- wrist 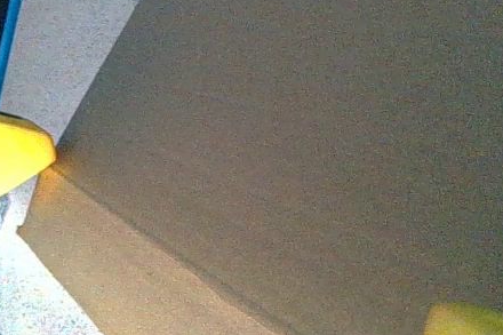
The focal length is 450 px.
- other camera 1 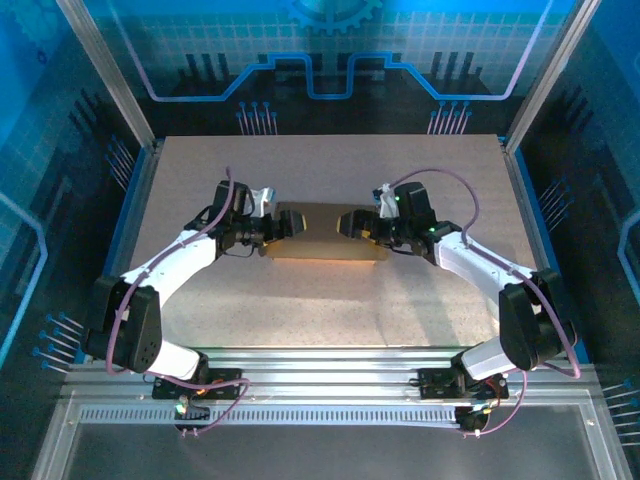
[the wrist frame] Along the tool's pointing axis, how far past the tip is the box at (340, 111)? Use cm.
7.5 cm from the fingertips.

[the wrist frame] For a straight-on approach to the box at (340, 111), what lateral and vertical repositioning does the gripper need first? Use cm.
Shift it 4.8 cm right and 2.0 cm up.

